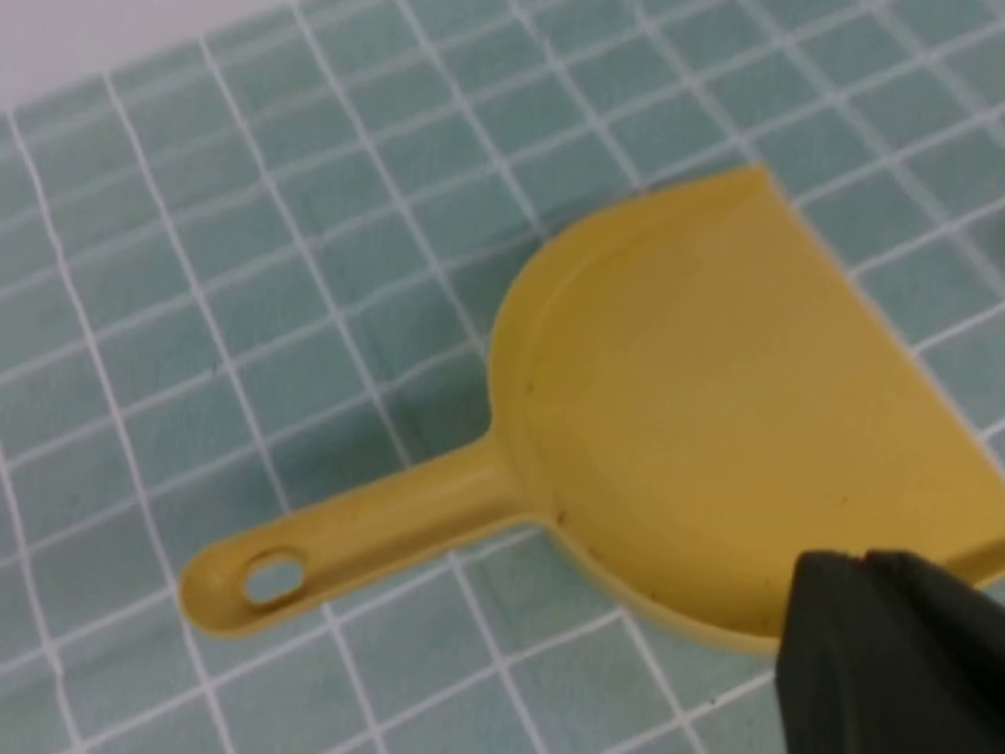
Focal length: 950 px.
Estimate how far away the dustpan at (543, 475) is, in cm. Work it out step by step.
Real size ≈ 27.6 cm
Edges: (179, 591), (910, 359)
Size in the image = sqrt((910 - 179)^2 + (591 - 359)^2) = 767 px
Depth = focal length * real size / size in the image = 950 * 27.6 / 767 = 34.2 cm
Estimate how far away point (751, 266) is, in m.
0.39
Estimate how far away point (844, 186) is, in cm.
40.3
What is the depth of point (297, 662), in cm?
33.7
